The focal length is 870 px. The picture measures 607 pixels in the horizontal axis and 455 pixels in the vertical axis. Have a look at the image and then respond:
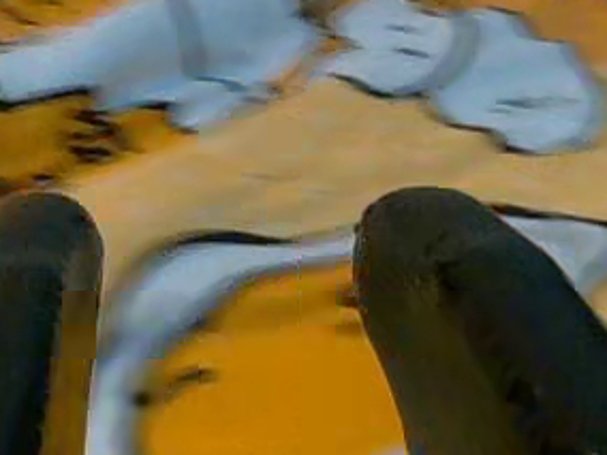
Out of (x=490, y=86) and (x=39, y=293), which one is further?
(x=490, y=86)

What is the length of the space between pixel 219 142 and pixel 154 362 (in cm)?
12.5

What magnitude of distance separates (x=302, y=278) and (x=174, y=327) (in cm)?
5.5

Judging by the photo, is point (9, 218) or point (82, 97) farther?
point (82, 97)

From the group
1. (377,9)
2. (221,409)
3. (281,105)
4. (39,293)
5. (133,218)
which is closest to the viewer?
(39,293)

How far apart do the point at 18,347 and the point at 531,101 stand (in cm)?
43.0

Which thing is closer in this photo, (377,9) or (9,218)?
(9,218)

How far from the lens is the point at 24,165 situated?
15.98 inches

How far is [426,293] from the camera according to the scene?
0.086 metres

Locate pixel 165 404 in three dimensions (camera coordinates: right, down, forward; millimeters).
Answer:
(-47, 59, 285)

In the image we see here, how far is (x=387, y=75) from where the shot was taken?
0.463 metres

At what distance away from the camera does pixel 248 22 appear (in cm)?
55.4

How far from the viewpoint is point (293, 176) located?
1.252ft

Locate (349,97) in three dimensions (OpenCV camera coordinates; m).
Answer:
(0.021, -0.064, 0.437)

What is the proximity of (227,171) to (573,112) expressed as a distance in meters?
0.192

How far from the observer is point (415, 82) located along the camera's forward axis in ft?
1.523

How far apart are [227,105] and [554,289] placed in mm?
430

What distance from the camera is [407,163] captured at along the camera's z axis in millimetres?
405

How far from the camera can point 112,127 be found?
1.470 feet

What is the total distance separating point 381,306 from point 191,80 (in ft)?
1.386

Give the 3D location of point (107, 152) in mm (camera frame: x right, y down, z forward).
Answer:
(-103, -38, 439)

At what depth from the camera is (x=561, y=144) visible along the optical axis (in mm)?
431

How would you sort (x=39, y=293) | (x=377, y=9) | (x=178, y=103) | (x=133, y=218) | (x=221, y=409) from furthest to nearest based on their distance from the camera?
(x=377, y=9) → (x=178, y=103) → (x=133, y=218) → (x=221, y=409) → (x=39, y=293)
